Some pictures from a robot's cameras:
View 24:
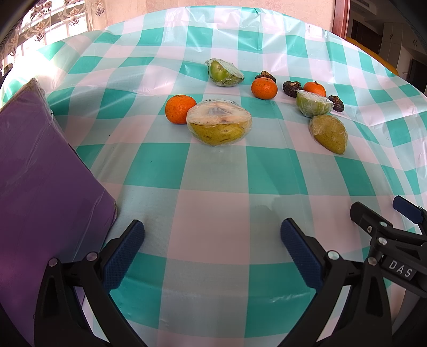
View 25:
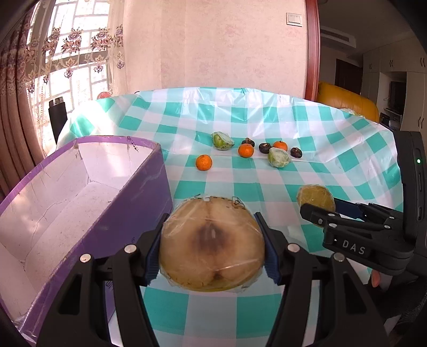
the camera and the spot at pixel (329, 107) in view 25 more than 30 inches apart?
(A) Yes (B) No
(B) No
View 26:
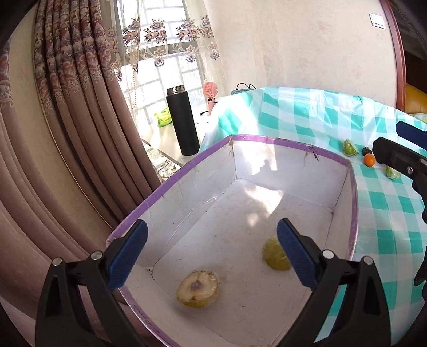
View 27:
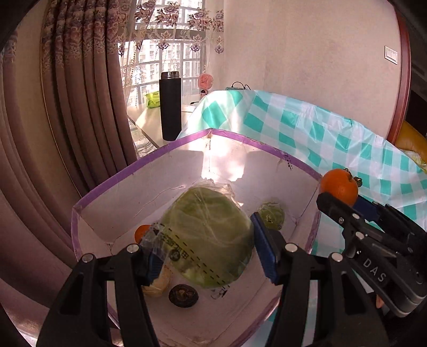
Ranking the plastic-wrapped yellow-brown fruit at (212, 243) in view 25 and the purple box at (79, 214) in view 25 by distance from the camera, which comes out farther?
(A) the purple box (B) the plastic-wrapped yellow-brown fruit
(A) the purple box
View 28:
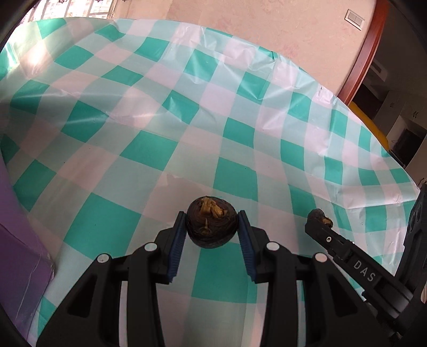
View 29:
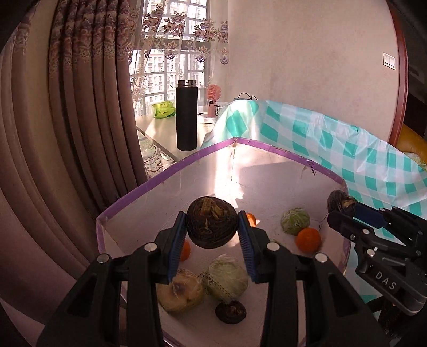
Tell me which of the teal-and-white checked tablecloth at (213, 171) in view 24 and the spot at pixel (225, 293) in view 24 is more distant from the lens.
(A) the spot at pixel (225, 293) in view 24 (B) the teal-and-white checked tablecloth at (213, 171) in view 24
(B) the teal-and-white checked tablecloth at (213, 171) in view 24
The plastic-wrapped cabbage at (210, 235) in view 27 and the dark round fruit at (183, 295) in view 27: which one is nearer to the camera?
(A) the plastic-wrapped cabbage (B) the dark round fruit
(A) the plastic-wrapped cabbage
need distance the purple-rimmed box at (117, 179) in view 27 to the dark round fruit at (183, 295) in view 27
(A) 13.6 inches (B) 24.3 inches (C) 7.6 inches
(C) 7.6 inches
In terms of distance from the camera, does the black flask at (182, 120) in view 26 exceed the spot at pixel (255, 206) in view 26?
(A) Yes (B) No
(A) Yes
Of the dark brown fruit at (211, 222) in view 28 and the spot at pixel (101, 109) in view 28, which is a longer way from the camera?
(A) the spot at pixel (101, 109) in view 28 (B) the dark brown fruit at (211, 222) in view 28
(A) the spot at pixel (101, 109) in view 28
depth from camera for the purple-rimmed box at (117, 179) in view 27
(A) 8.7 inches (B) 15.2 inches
(A) 8.7 inches
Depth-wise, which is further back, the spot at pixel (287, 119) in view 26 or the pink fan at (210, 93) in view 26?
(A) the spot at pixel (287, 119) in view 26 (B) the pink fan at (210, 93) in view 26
(B) the pink fan at (210, 93) in view 26
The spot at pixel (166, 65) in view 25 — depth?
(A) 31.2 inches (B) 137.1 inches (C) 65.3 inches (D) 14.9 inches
(A) 31.2 inches
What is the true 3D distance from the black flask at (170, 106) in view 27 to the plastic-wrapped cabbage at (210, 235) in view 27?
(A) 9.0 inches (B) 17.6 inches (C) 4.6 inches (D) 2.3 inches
(B) 17.6 inches
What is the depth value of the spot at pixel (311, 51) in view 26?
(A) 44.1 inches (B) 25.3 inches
(B) 25.3 inches
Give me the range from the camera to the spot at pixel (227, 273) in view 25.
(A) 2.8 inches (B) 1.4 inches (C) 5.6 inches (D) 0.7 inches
(A) 2.8 inches
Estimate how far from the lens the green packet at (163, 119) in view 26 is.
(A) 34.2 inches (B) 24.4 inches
(A) 34.2 inches
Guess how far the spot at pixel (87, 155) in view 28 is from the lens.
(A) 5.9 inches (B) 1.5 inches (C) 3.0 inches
(A) 5.9 inches
